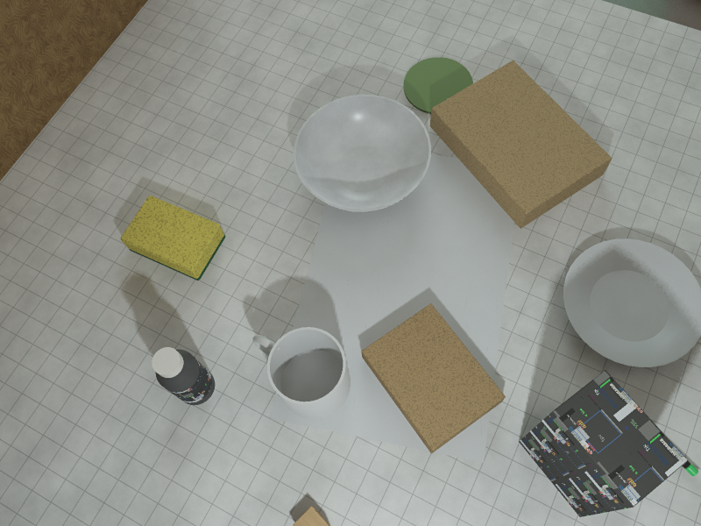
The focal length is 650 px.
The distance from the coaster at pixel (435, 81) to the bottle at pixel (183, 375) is 55.1cm.
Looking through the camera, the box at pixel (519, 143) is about 85.3cm away.
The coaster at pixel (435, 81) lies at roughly 95.0cm from the camera.
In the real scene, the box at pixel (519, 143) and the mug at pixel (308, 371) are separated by 40.3cm, point to point.
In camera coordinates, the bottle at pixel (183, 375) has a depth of 70.1cm.
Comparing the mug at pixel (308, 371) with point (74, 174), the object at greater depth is point (74, 174).
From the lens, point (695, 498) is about 70.6cm away.
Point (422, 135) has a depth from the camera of 86.7cm.
